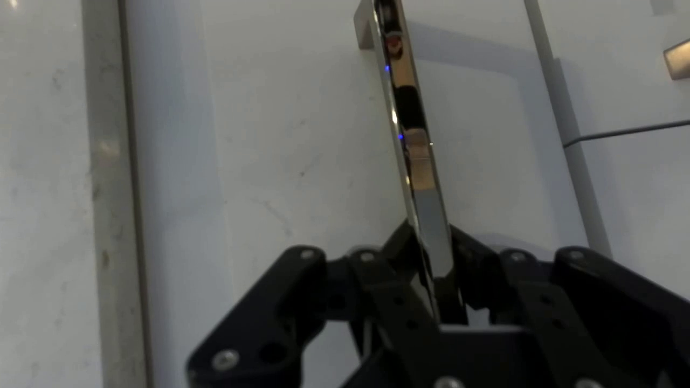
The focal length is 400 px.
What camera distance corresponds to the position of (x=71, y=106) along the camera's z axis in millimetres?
155

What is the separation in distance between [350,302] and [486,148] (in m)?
0.102

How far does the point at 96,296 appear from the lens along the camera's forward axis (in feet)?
0.469

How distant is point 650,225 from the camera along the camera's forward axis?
0.579 feet

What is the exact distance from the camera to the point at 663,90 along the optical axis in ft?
0.625

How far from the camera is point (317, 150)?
0.172 metres

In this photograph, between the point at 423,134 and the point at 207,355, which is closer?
the point at 207,355

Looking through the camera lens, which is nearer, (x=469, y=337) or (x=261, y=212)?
(x=469, y=337)

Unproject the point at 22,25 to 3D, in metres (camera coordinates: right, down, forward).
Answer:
(-0.131, -0.068, 0.159)

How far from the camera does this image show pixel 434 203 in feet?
0.453

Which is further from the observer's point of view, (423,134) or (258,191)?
(258,191)

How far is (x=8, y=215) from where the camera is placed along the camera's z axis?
145 millimetres

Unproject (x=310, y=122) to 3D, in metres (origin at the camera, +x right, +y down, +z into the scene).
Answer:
(-0.017, -0.033, 0.175)

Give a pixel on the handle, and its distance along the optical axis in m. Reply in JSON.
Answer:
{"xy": [418, 142], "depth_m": 0.142}

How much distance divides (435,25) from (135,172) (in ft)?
0.515

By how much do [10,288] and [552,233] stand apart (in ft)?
0.695

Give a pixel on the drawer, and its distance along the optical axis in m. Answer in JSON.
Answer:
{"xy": [306, 134], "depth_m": 0.173}

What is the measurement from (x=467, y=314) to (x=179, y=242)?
0.124 meters

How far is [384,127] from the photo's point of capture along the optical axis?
0.177 meters
